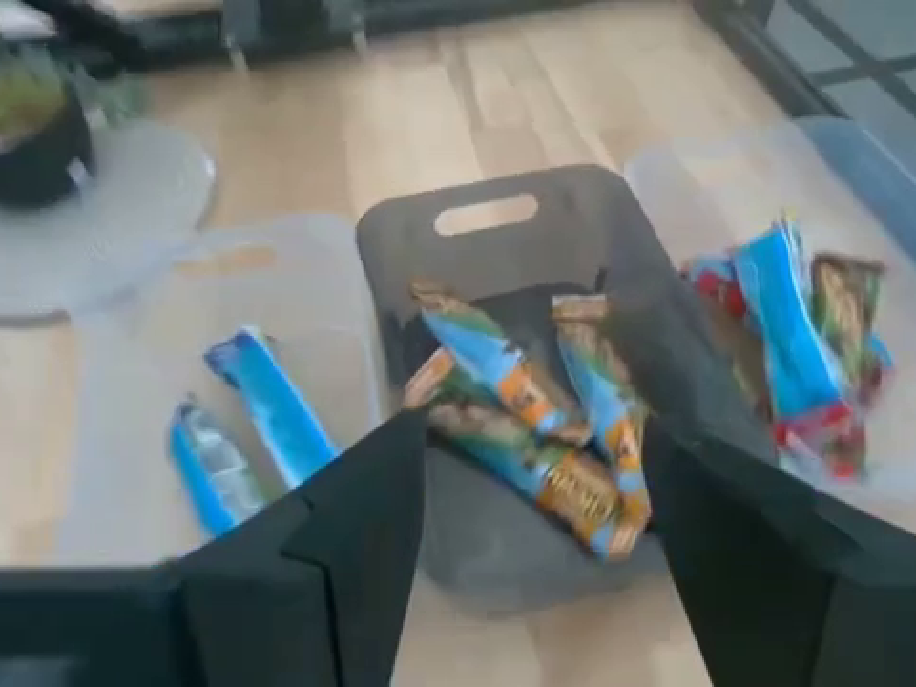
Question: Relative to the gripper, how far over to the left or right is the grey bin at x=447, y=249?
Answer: For the grey bin at x=447, y=249: 0.031m to the left.

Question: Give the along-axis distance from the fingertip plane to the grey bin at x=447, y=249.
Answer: Around 0.242m to go.

